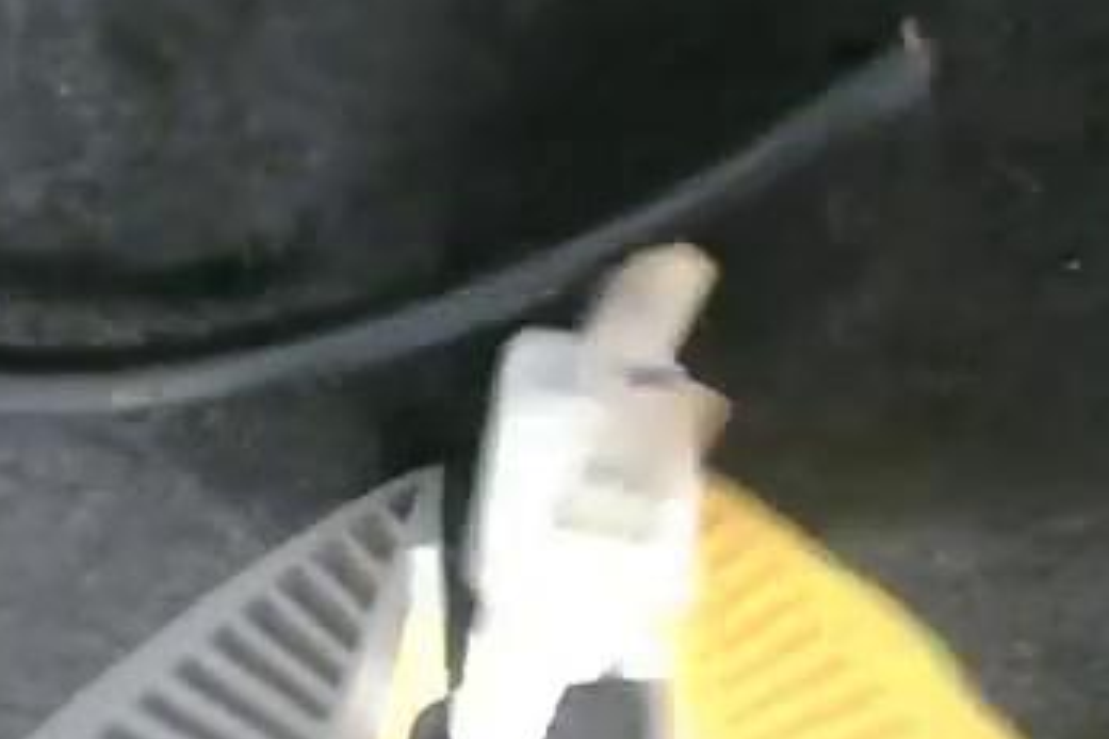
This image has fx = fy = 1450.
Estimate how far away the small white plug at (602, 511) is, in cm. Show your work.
True size ~ 1.6 cm
Edge pixels: (479, 489), (696, 529)
Apparent size = sqrt((696 - 479)**2 + (529 - 489)**2) = 221 px
Distance = focal length * true size / apparent size = 1450 * 1.6 / 221 = 10.5 cm
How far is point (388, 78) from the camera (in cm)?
9.6
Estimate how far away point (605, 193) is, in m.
0.103
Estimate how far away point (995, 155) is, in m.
0.104
